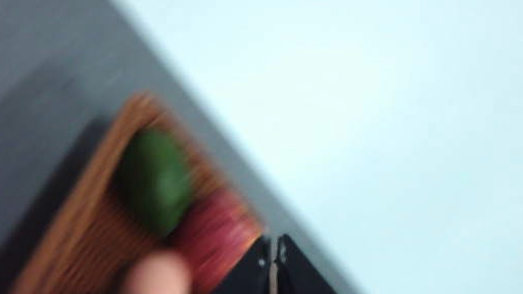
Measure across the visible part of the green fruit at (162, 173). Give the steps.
Actual span ~ 5.8 cm
Edge pixels: (128, 207), (182, 154)
Apparent span = sqrt((182 - 128)**2 + (207 - 154)**2) = 76 px
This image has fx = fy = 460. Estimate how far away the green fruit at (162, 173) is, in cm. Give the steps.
Distance = focal length * actual span / apparent span = 460 * 5.8 / 76 = 35.1 cm
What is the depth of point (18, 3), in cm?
42.4
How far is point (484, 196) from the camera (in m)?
0.878
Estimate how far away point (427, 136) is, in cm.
81.8
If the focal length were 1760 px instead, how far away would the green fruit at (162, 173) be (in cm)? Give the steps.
Distance = focal length * actual span / apparent span = 1760 * 5.8 / 76 = 134.3 cm
